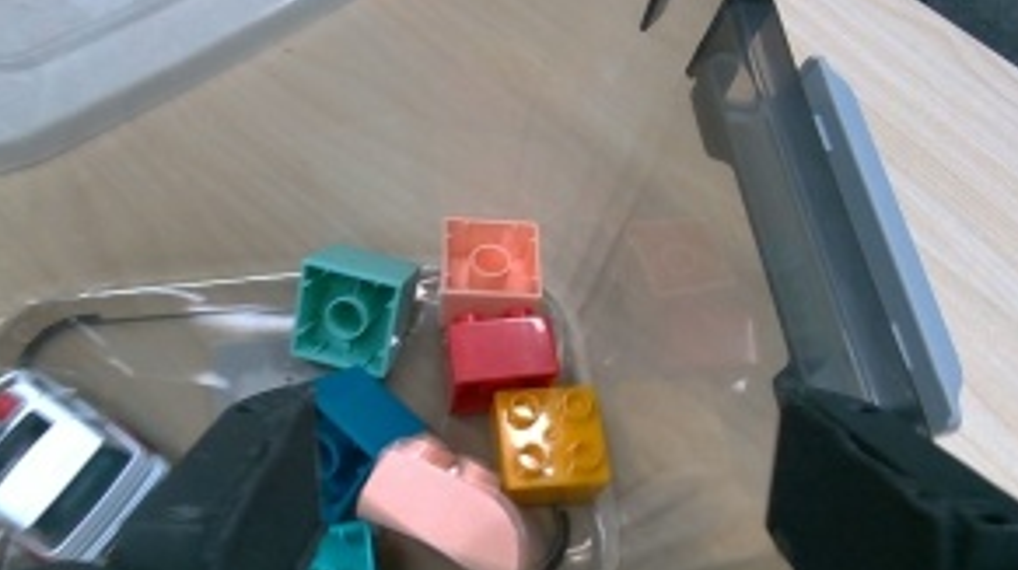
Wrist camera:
closer one? the yellow stud brick at (x=550, y=442) / the small white toy car
Use a full sentence.

Of the yellow stud brick at (x=550, y=442) and the small white toy car, the camera is closer to the small white toy car.

Estimate the camera's range to the pale pink rounded brick at (x=449, y=515). Use a full sentence.

Looking through the camera, the pale pink rounded brick at (x=449, y=515) is about 7.9 inches away.

How wide is the yellow stud brick at (x=550, y=442), for grasping purposes? Use a full sentence.

The yellow stud brick at (x=550, y=442) is approximately 1.3 inches in width.

